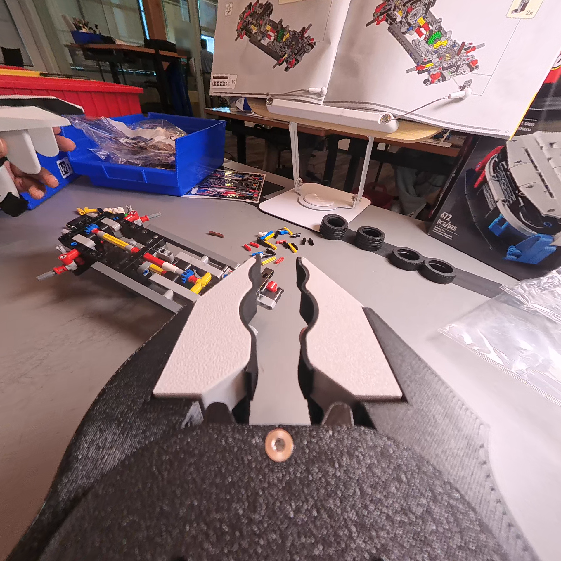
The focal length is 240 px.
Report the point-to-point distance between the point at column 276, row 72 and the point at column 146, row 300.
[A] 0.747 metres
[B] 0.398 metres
[B] 0.398 metres
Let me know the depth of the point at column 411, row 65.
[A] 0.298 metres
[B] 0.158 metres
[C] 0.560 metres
[A] 0.298 metres
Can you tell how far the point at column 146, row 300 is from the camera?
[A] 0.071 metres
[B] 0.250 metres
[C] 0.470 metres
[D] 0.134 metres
[B] 0.250 metres
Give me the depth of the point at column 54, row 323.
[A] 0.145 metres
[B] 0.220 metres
[B] 0.220 metres
